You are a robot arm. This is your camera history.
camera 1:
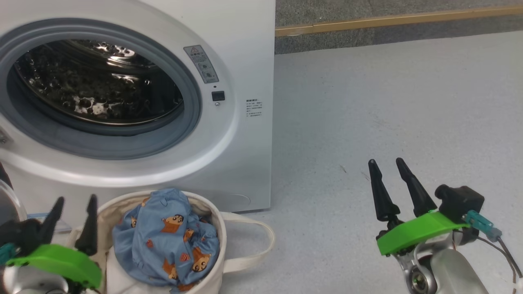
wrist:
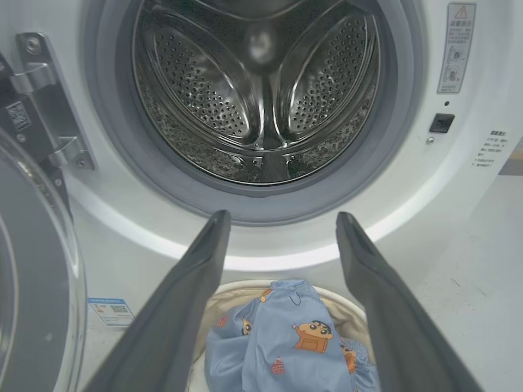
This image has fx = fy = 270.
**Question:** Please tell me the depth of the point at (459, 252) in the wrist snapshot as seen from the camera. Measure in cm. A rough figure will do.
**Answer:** 74cm

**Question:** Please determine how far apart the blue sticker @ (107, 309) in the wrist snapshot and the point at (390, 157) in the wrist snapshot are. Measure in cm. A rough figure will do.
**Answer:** 52cm

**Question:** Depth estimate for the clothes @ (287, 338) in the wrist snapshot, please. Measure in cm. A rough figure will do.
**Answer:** 35cm

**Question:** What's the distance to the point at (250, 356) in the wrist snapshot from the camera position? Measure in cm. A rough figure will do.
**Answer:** 35cm

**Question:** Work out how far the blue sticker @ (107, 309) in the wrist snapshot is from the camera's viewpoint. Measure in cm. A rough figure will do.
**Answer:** 49cm

